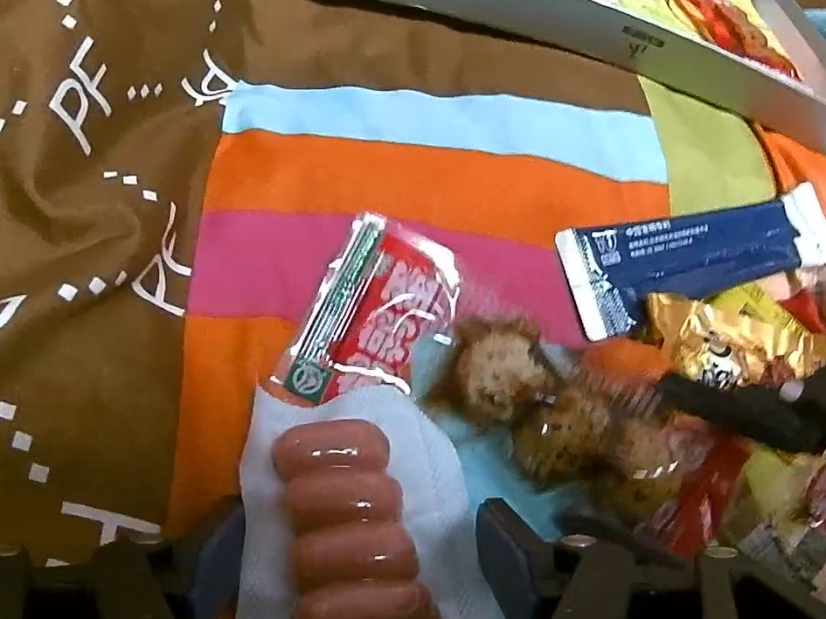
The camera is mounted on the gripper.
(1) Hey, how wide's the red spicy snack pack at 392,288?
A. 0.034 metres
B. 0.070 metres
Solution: A. 0.034 metres
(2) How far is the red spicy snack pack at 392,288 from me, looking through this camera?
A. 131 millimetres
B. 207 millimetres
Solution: B. 207 millimetres
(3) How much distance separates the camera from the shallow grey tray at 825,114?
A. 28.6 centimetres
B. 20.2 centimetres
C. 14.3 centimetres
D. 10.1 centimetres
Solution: A. 28.6 centimetres
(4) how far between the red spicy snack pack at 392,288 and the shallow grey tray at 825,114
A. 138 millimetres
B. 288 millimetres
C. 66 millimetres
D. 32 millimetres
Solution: B. 288 millimetres
